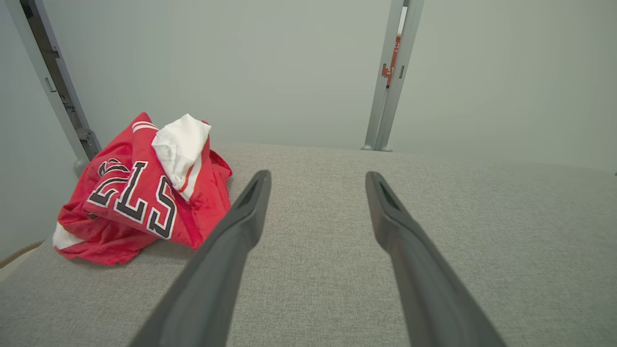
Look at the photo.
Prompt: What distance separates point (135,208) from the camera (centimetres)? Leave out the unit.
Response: 21.2

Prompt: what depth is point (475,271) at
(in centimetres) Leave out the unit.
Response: 24.6

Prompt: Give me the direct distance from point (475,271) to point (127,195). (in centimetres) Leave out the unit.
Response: 35.8

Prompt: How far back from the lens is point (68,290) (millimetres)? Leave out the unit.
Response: 213

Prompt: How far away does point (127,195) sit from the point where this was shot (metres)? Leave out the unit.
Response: 0.211

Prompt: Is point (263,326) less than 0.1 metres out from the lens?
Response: no

